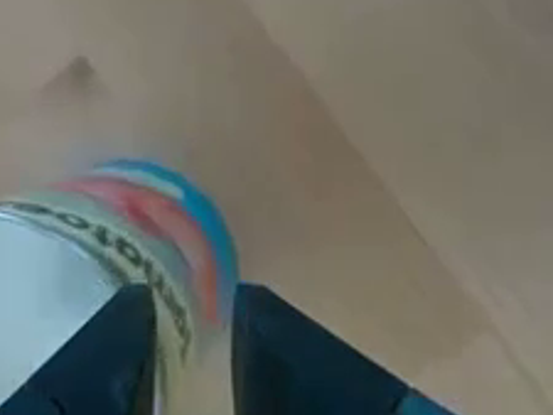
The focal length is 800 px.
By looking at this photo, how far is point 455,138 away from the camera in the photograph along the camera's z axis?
0.737 feet

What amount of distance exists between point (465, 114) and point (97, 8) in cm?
10.6

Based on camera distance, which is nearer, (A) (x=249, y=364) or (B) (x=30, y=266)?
(A) (x=249, y=364)

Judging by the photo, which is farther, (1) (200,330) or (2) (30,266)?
(1) (200,330)

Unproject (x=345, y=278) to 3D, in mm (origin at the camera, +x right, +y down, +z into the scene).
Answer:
(18, 20, 232)

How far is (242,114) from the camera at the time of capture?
228 millimetres

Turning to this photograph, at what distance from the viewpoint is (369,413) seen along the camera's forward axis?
0.072 metres

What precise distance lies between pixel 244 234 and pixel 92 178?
0.160ft

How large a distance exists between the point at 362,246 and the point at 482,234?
31 mm

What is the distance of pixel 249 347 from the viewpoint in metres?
0.093

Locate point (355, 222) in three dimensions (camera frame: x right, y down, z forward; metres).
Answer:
(0.020, 0.004, 0.230)

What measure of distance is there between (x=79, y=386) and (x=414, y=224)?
0.166 metres

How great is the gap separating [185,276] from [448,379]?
0.090 metres

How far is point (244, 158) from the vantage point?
9.03 inches

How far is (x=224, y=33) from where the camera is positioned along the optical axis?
0.737 feet

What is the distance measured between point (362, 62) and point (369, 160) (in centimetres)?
2.7

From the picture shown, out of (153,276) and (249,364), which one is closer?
(249,364)

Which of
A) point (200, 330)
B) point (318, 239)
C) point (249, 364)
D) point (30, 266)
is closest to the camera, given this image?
point (249, 364)

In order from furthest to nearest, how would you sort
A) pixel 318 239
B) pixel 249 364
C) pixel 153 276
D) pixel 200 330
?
pixel 318 239 → pixel 200 330 → pixel 153 276 → pixel 249 364

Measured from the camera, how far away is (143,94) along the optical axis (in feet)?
0.751

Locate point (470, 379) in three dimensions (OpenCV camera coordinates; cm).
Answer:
(5.1, 4.7, 23.4)

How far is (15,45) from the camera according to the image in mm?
230

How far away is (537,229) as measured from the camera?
22.6 cm
